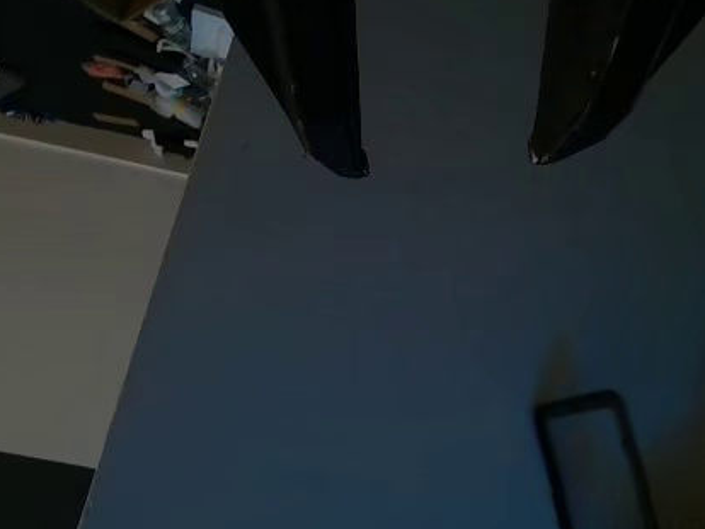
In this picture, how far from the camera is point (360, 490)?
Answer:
Around 36.5 centimeters.
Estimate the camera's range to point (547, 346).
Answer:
Around 39.8 centimeters.
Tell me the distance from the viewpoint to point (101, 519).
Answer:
Around 34.4 centimeters.
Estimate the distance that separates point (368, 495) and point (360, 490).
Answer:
Around 0.5 centimeters.
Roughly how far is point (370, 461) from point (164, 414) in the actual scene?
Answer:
Around 11.2 centimeters.
